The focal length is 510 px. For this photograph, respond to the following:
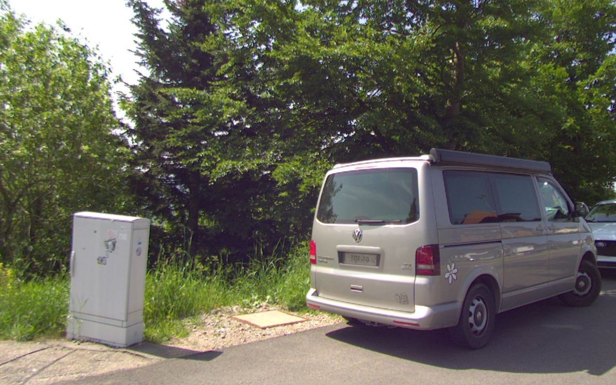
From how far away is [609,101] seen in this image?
51.1 feet

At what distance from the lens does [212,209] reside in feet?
48.5

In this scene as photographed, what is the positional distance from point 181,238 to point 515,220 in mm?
9661

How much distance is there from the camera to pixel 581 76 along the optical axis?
1687cm

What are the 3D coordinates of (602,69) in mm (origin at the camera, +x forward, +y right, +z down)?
(14917, 8667, -3497)

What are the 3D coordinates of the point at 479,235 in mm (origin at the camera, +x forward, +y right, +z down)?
(5230, 1770, 433)

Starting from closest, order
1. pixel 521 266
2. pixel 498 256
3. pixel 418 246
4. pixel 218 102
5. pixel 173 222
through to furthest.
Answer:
pixel 418 246
pixel 498 256
pixel 521 266
pixel 218 102
pixel 173 222

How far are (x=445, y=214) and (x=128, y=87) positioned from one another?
10798 mm

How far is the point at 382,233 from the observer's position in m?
5.10

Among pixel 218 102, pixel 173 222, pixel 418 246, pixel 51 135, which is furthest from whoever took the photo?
pixel 173 222

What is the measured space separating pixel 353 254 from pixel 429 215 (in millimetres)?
1027

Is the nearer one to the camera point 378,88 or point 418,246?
point 418,246

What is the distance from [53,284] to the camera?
20.5 ft

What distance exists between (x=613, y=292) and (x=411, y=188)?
5167 millimetres

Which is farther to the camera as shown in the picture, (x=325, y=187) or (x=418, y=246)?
(x=325, y=187)

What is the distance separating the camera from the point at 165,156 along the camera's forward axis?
13436 mm

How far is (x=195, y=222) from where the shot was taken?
13.5 metres

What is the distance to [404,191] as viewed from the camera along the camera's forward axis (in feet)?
15.9

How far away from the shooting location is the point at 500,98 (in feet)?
41.0

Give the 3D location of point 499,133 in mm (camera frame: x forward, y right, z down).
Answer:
(11211, 4239, -1246)

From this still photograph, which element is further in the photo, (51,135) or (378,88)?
(378,88)

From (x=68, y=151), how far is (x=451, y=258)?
789 cm

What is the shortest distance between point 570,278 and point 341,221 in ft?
11.4
